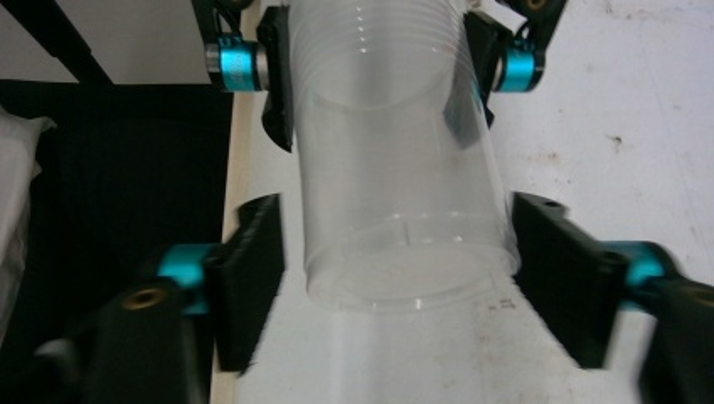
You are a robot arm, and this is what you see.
Of point [526, 74] and point [453, 325], which sits deeper in the scene?
=> point [453, 325]
Tell me the distance between the camera and point [182, 192]. Measure in inches. Number only.
=> 14.6
Say the depth of point [399, 233]. Measure in inches. Number only.
=> 3.7
From this vantage point, how far off is point [98, 36]? Measure in inches. Number only.
=> 40.3
